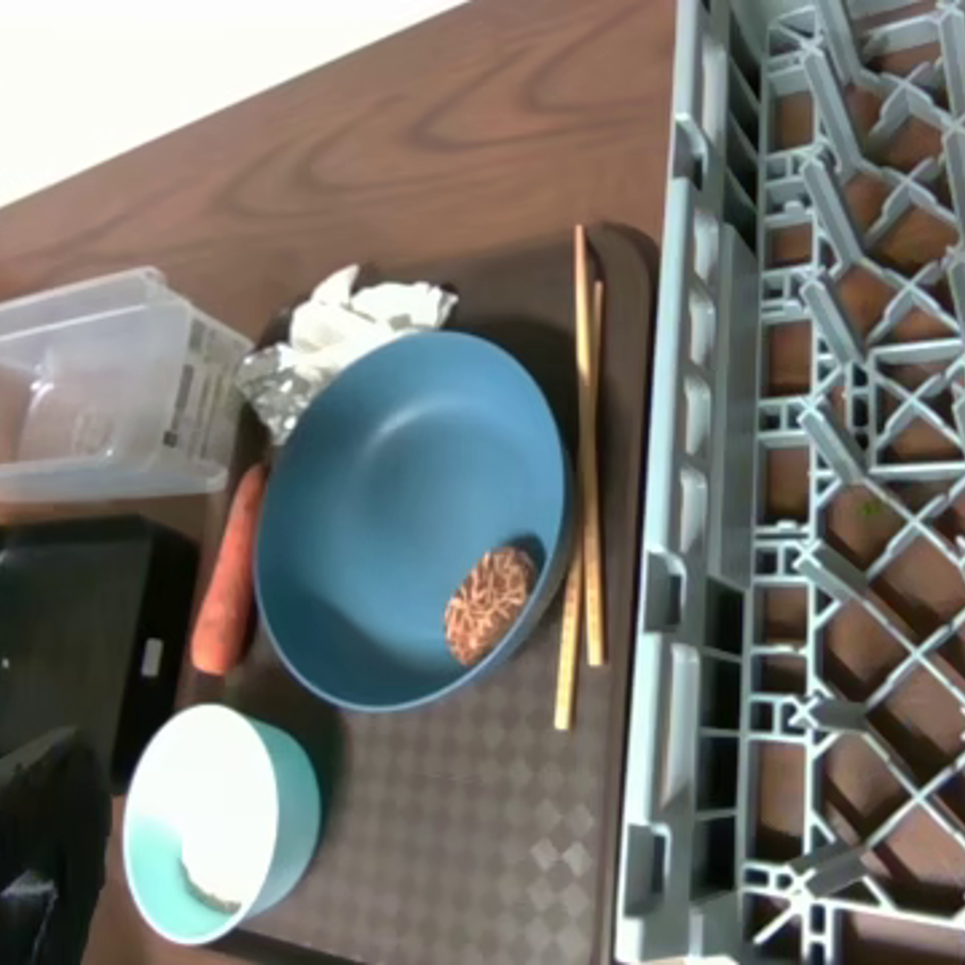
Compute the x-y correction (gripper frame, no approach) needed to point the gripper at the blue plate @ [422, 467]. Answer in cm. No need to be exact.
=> left by 8 centimeters, then down by 14 centimeters
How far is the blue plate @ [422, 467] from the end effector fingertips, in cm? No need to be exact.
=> 43 centimeters
